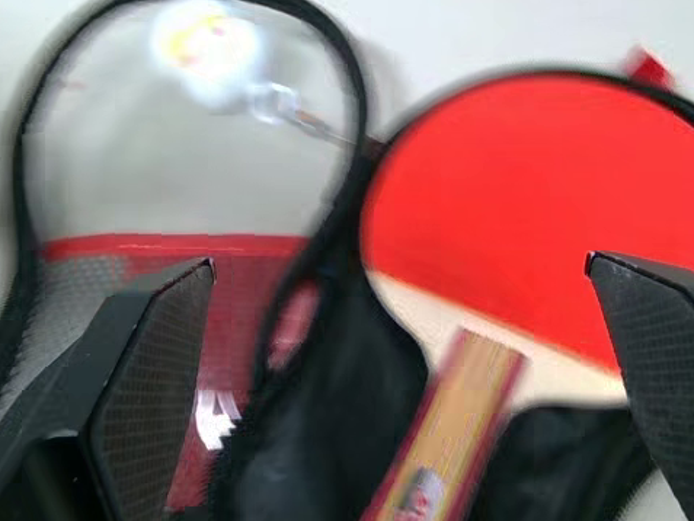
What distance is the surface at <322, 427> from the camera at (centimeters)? 20.8 cm
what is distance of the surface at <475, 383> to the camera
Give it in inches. 8.4 in
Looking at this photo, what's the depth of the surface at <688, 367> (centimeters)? 7.7 cm
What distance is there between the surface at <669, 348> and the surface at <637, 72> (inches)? 10.5 in
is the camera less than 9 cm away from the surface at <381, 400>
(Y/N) N
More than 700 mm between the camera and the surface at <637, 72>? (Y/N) N
